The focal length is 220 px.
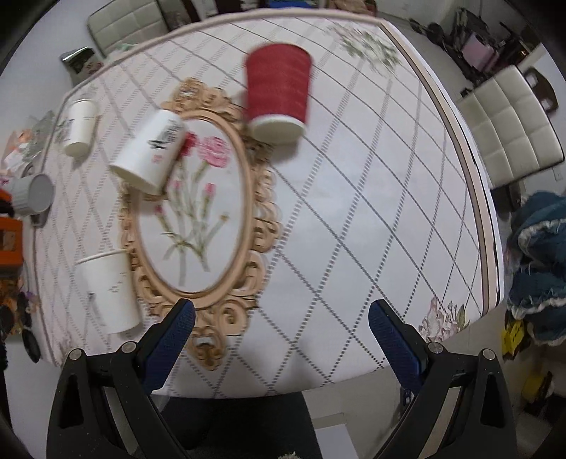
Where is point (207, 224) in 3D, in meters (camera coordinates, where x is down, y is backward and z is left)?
(-0.017, -0.228, 0.081)

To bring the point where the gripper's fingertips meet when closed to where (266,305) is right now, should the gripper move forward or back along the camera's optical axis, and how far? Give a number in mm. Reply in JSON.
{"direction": "forward", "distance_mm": 92}

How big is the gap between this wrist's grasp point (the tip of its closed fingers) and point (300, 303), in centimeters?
9.9

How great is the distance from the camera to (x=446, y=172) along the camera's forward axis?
239 millimetres

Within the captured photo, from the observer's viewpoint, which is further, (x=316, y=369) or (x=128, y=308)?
(x=316, y=369)

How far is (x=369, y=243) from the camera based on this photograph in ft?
0.747

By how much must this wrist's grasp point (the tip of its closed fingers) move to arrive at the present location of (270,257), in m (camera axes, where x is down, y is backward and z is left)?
(-0.018, -0.096, 0.013)

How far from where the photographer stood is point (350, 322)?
0.720 feet

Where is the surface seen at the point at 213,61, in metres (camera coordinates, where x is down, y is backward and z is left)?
(-0.292, -0.253, 0.111)

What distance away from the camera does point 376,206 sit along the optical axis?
0.232 metres

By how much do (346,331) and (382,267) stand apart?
3.22 inches

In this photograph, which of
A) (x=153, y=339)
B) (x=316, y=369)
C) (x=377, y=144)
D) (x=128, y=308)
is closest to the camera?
(x=153, y=339)

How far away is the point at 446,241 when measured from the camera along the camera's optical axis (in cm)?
22.9

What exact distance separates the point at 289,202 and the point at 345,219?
0.064 meters

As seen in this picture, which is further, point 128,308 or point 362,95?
point 362,95

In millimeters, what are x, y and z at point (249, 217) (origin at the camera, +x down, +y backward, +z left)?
(-24, -229, 33)

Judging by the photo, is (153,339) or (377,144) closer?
(153,339)

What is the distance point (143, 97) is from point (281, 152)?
266 mm

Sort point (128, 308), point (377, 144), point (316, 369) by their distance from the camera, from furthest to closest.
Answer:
1. point (377, 144)
2. point (316, 369)
3. point (128, 308)

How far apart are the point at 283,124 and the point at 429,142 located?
224mm

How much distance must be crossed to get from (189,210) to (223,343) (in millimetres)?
153

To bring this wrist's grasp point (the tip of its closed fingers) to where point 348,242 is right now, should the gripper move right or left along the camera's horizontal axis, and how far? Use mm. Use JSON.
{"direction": "right", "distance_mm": 71}

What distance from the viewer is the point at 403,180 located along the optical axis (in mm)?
235

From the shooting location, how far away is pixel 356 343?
0.711 feet

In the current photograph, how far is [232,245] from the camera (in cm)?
22.6

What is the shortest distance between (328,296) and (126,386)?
0.669 ft

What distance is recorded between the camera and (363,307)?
221mm
